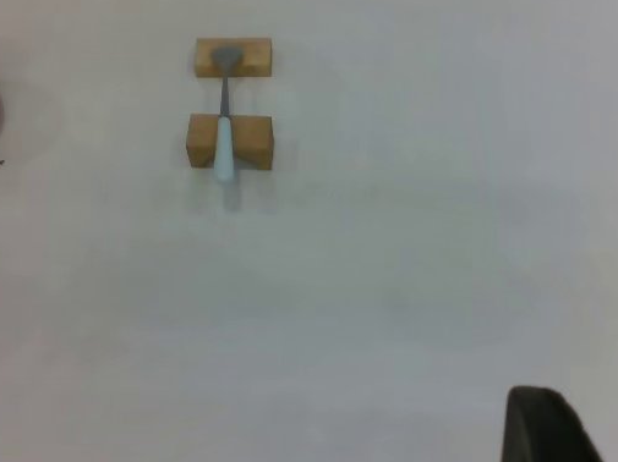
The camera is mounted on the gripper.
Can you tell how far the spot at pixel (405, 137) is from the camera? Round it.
57 cm

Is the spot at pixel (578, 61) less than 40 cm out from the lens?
No

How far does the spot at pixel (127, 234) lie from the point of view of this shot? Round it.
53 cm

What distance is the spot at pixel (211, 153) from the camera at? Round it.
54 cm

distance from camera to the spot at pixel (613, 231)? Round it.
52 cm

